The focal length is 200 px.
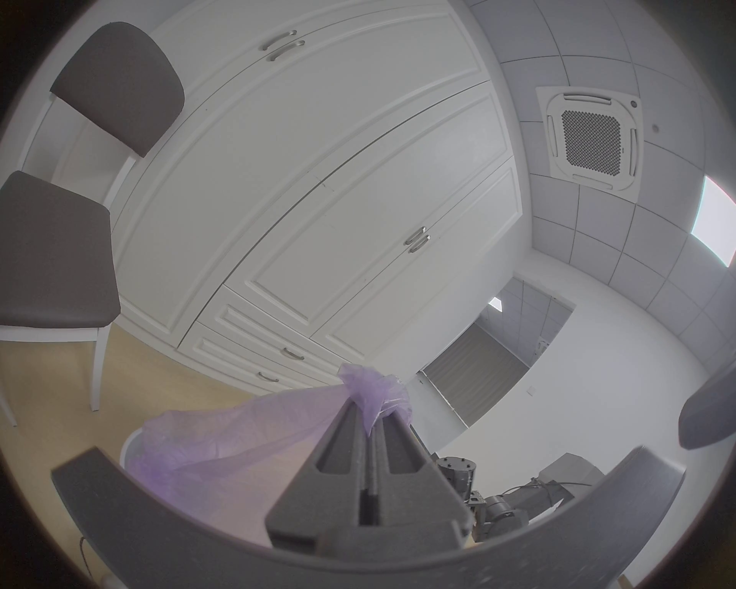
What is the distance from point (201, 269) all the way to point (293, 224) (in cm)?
31.9

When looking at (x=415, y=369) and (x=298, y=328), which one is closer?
(x=298, y=328)

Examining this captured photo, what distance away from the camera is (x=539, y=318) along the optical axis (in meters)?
3.28

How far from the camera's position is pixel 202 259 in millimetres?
484

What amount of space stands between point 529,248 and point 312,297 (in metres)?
3.02

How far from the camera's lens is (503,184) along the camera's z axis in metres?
0.81

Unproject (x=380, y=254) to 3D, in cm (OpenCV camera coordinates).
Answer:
(5.0, -15.5, 73.9)

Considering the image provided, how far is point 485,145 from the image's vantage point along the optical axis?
65.8 cm

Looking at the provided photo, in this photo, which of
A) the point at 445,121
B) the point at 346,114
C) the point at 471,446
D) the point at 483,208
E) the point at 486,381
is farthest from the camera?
the point at 486,381

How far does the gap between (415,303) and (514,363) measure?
6.61 metres

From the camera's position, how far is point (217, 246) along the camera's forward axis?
48.9cm

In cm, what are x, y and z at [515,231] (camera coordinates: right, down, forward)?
(169.9, -73.5, 190.3)

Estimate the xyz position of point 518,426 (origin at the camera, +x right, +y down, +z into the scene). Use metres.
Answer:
(1.492, 1.303, 1.433)

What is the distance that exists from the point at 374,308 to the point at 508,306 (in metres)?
4.69

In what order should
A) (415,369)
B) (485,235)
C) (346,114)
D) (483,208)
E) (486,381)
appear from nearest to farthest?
(346,114)
(483,208)
(485,235)
(415,369)
(486,381)

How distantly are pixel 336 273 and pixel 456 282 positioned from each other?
65.9cm

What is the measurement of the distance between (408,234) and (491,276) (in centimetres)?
192.0

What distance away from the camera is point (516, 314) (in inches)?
157.13

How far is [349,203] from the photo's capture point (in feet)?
1.95

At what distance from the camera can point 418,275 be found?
2.874ft

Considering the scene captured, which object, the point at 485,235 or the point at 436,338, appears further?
the point at 436,338

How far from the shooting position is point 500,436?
4.893 feet

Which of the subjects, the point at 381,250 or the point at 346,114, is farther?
the point at 381,250
